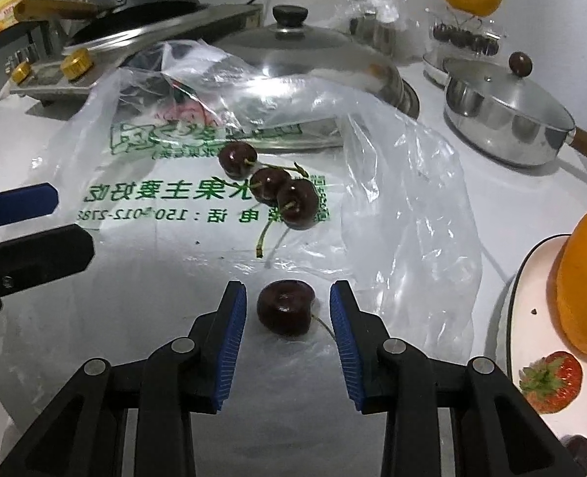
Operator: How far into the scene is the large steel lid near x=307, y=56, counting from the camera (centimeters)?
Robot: 26.4 centimeters.
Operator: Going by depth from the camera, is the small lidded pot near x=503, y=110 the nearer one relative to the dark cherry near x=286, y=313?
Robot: No.
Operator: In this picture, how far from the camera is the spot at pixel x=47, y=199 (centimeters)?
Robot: 13.3 centimeters.
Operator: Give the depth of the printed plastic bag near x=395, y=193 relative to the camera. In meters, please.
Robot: 0.152 meters.
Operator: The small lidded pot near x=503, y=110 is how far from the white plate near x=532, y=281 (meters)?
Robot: 0.162 meters.
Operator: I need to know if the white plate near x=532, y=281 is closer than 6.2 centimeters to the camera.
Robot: No.
